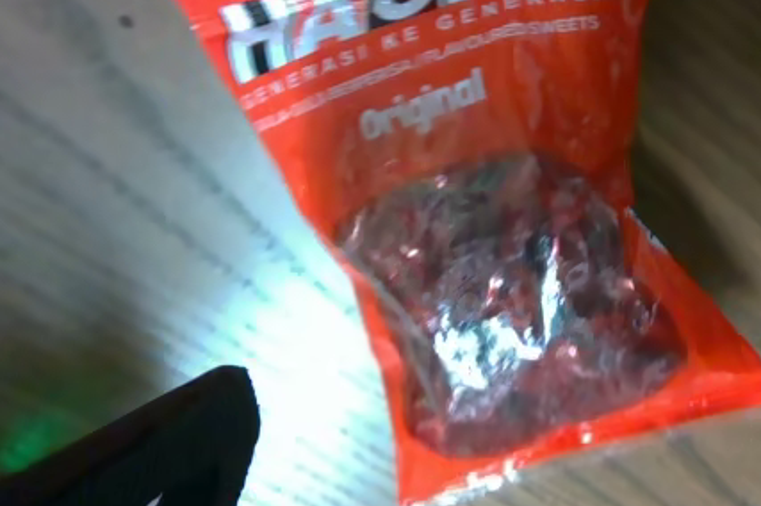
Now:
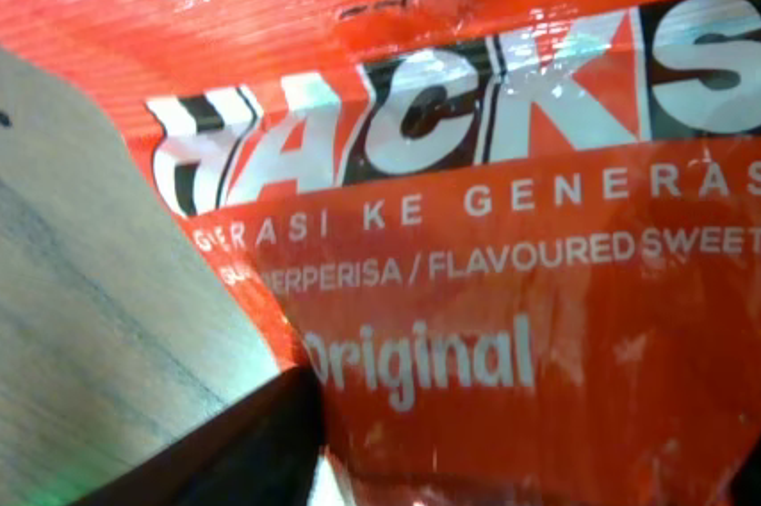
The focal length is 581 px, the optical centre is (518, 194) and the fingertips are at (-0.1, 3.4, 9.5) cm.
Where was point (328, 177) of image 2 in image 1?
[357, 29]
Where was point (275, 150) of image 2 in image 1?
[317, 24]
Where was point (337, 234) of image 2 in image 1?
[371, 55]
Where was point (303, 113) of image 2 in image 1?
[326, 4]
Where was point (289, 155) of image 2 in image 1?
[327, 24]
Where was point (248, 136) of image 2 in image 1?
[294, 21]
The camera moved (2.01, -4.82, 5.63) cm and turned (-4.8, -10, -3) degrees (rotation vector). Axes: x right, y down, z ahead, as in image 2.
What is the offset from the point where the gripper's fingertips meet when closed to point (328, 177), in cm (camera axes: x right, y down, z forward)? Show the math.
Same point in image 1: (357, 29)
Lens distortion: small
Corrected for the turn = (357, 29) rotated by (4.8, 10, 3) degrees = (469, -25)
Shift in y = -25 - 177 = -202 px
Pixels from centre = -25 - 194 = -219 px
Depth = (focal length × move down - pixels from centre × move ahead) / shift = (581 × (-4.82) - (-219) × 5.63) / (-202) = (-2800.42 - (-1232.97)) / (-202) = -1567.45 / (-202) = 7.8 cm
Right of the camera = (x - centre x) × depth / focal length = (328 - 518) × 7.8 / 581 = -2.6 cm
Down from the camera = (y - centre y) × depth / focal length = (177 - 194) × 7.8 / 581 = -0.2 cm
Offset = (right, down, depth) - fingertips = (-2.6, -0.2, 7.8) - (-0.1, 3.4, 9.5) = (-2.5, -3.6, -1.7) cm
Would closing now pinch that exact spot? no
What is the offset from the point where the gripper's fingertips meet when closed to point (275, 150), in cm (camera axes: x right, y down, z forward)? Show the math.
Same point in image 1: (317, 24)
Lens distortion: small
Corrected for the turn = (317, 24) rotated by (4.8, 10, 3) degrees = (431, -29)
Shift in y = -29 - 150 = -179 px
Pixels from centre = -29 - 194 = -223 px
Depth = (focal length × move down - pixels from centre × move ahead) / shift = (581 × (-4.82) - (-223) × 5.63) / (-179) = (-2800.42 - (-1255.49)) / (-179) = -1544.93 / (-179) = 8.6 cm
Right of the camera = (x - centre x) × depth / focal length = (275 - 518) × 8.6 / 581 = -3.6 cm
Down from the camera = (y - centre y) × depth / focal length = (150 - 194) × 8.6 / 581 = -0.7 cm
Offset = (right, down, depth) - fingertips = (-3.6, -0.7, 8.6) - (-0.1, 3.4, 9.5) = (-3.5, -4.1, -0.9) cm
Would closing now pinch that exact spot? no
